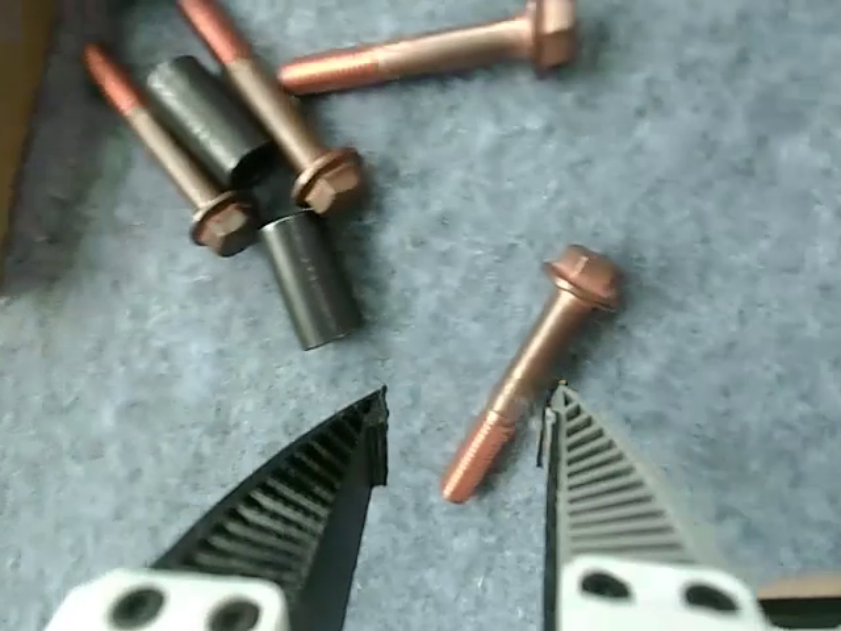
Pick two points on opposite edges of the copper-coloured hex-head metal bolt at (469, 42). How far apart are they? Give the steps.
Physical span ~ 6.9 cm
Edges: (302, 56), (576, 34)
Span in pixels = sqrt((576 - 302)**2 + (56 - 34)**2) = 275 px
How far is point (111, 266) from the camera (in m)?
0.182
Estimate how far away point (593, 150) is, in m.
0.145
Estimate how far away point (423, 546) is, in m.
0.170
